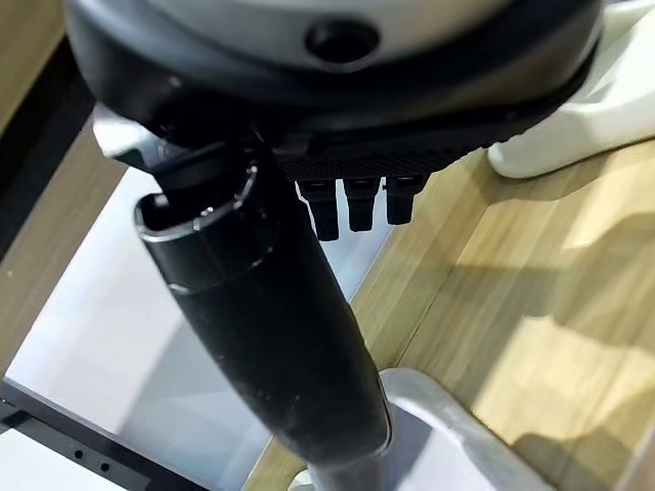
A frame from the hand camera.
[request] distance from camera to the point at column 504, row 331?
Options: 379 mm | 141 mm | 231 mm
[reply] 231 mm
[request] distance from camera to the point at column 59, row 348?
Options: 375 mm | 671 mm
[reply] 375 mm
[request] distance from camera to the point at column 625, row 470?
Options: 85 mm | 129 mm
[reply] 129 mm
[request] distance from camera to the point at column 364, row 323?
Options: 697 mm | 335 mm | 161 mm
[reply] 335 mm
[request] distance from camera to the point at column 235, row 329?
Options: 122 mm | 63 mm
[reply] 63 mm
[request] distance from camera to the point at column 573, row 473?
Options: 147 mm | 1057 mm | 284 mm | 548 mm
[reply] 147 mm
